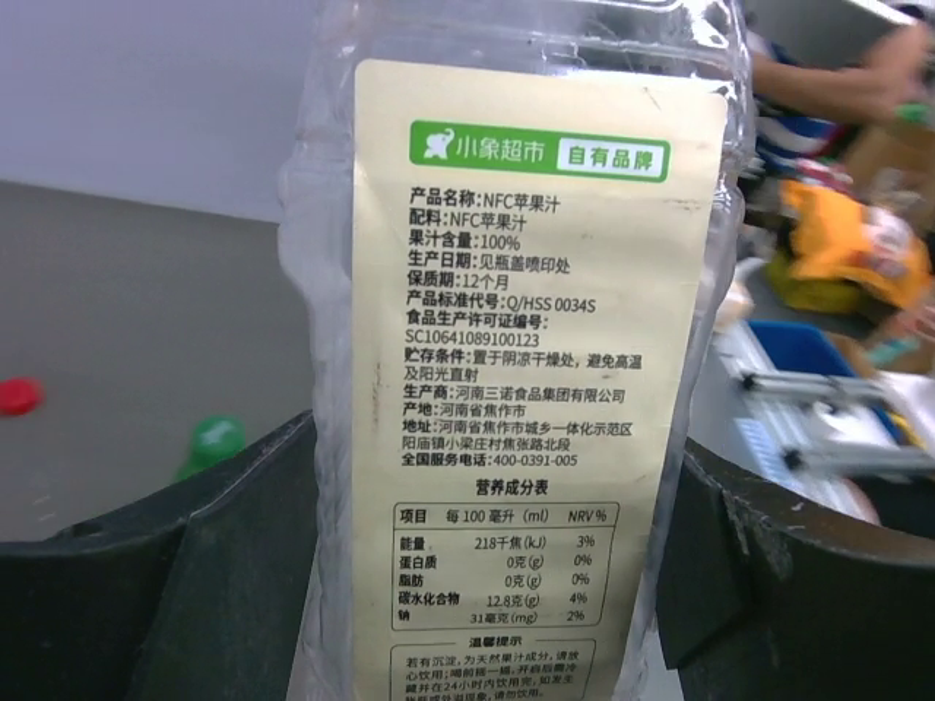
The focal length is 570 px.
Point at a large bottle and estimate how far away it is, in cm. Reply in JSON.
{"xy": [541, 37], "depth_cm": 7.4}
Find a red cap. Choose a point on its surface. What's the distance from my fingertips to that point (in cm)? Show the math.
Where the fingertips would meet: pixel (478, 425), depth ≈ 14.9 cm
Red cap: pixel (21, 393), depth ≈ 46.6 cm
Forward = object depth − fingertip depth = 46.6 − 14.9 = 31.7 cm
Right of the fingertips ≈ -37.6 cm
Down from the fingertips ≈ 1.6 cm
Total distance = √(forward² + right² + down²) = √(31.7² + (-37.6)² + 1.6²) = 49.2 cm
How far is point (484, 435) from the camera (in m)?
0.09
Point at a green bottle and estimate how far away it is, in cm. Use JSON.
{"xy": [219, 437], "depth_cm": 33.8}
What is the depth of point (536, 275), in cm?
8.1
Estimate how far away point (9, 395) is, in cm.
46.2
